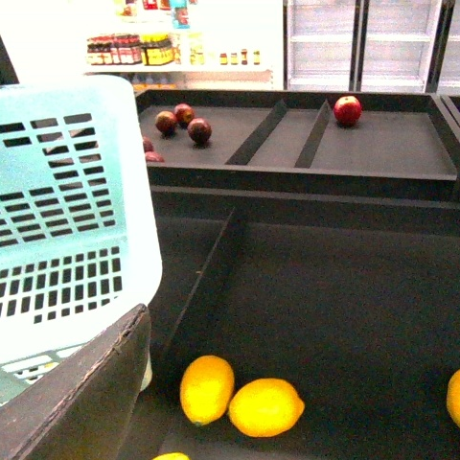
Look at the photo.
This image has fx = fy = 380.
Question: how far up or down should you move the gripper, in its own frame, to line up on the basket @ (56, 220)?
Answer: down: 13.2 cm

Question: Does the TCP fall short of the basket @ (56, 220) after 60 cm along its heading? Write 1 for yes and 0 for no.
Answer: 0

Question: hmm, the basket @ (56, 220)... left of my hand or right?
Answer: left

